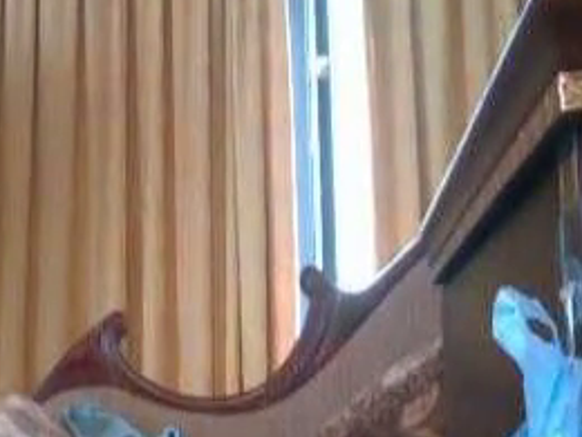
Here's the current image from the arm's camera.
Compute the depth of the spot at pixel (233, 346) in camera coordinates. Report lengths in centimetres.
259.5 centimetres.
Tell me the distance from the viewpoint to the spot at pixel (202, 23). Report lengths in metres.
2.733 metres.
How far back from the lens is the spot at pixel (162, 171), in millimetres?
2682 millimetres.
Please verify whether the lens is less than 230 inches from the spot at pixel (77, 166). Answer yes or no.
Yes.
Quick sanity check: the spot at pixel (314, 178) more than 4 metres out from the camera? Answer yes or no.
No.
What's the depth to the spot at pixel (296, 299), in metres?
2.590 metres.
